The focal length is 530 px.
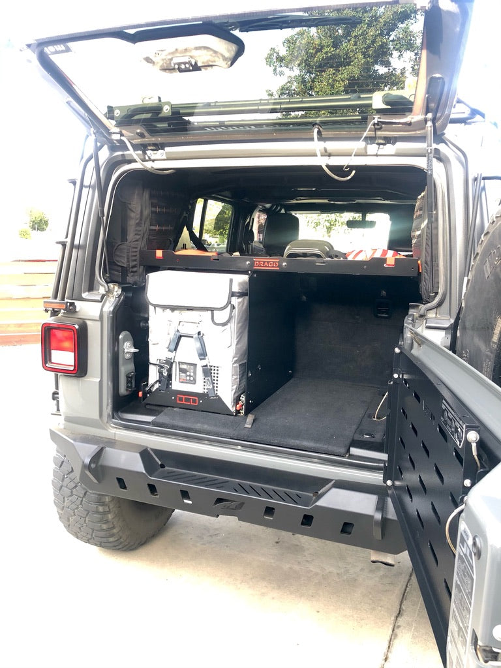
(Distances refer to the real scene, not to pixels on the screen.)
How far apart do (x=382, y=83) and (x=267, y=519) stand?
1.80 meters

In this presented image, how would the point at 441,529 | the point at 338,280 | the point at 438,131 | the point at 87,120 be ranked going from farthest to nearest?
the point at 338,280, the point at 87,120, the point at 438,131, the point at 441,529

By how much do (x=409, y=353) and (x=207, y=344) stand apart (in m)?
1.17

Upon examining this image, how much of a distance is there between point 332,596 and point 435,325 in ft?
4.88

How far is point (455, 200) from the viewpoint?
2.09m

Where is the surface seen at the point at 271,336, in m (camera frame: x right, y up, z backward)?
(0.13, -0.02, -3.25)

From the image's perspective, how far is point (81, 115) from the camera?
240 centimetres

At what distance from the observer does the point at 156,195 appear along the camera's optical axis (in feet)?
10.2

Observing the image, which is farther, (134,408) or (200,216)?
(200,216)

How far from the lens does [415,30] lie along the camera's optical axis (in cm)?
182

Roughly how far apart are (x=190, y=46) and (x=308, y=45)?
0.45 metres

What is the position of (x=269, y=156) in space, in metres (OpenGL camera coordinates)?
(0.09, 0.79, -2.37)

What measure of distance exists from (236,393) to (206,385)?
160 mm

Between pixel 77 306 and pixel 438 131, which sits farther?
pixel 77 306

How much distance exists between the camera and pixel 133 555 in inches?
117

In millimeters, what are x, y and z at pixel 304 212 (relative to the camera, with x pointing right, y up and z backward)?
(430, 971, -4230)

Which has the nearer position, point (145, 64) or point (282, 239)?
point (145, 64)

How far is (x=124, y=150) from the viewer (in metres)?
2.56

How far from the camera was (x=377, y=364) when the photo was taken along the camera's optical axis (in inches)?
148

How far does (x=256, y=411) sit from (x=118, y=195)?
1375mm

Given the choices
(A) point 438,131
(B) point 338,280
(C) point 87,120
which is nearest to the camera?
(A) point 438,131

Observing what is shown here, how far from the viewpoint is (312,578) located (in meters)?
2.78

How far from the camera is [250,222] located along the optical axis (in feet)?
15.1
